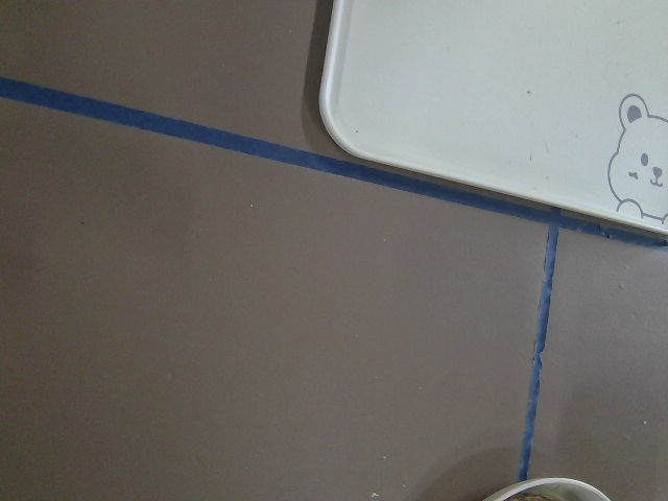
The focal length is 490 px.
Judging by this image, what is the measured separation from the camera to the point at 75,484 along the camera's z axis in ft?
0.822

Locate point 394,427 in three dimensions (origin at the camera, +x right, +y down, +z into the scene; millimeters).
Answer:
(39, 115, 320)

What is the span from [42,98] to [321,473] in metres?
0.262

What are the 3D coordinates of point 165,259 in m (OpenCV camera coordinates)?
(-0.093, 0.003, 0.266)

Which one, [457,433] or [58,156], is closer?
[58,156]

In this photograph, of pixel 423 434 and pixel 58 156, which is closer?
pixel 58 156

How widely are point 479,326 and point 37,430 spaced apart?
10.84 inches

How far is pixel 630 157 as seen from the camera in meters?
0.399

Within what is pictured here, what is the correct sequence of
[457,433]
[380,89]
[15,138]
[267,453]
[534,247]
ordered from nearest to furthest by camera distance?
1. [15,138]
2. [267,453]
3. [380,89]
4. [457,433]
5. [534,247]

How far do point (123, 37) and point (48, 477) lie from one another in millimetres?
233

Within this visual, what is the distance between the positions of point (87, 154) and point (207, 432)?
16.5cm

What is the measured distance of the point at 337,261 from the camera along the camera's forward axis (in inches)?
11.98

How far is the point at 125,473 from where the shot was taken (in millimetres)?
260

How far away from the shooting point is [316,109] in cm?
29.8

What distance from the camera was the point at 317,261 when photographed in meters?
0.300

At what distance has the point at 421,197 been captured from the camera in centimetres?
32.6

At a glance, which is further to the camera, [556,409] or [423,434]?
[556,409]

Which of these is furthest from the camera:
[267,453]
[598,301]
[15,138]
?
[598,301]

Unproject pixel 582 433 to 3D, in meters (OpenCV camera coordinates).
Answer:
(0.196, 0.142, 0.382)

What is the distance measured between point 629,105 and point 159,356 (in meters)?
0.405

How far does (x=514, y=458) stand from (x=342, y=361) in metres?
0.160

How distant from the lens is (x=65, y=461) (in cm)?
24.9

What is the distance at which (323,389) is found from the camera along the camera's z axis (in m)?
0.301
